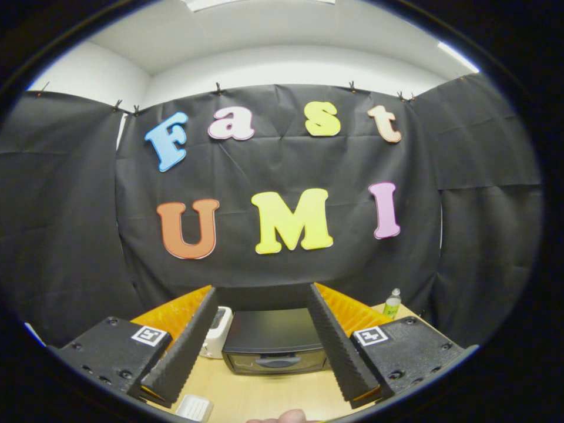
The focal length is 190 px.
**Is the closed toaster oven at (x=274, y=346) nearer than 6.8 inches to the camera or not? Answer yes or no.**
No

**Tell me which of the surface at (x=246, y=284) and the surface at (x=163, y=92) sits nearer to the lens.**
The surface at (x=246, y=284)

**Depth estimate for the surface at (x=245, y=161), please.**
34.3 inches

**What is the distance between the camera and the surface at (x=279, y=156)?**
35.0 inches

